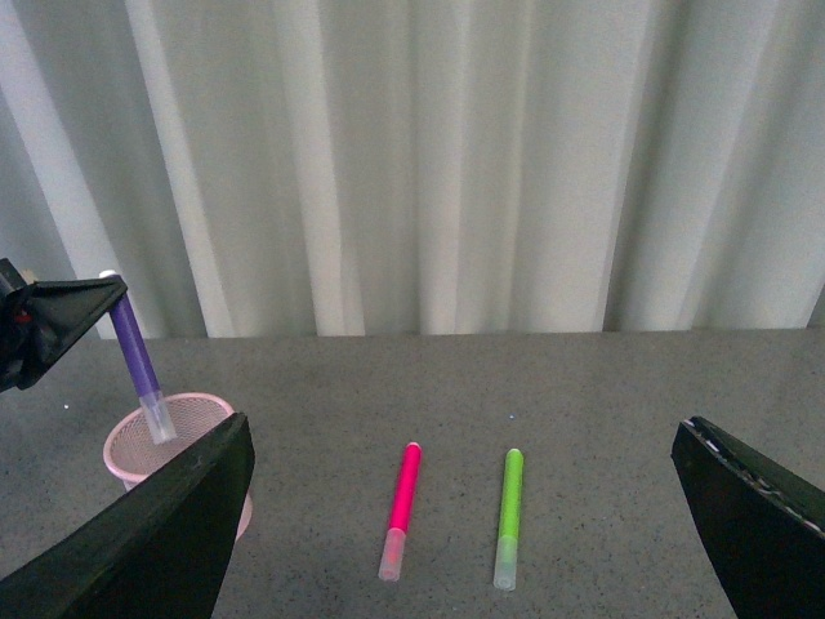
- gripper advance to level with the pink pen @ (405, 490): 22.7 centimeters
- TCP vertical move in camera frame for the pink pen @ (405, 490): down
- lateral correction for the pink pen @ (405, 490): left: 1.5 centimeters
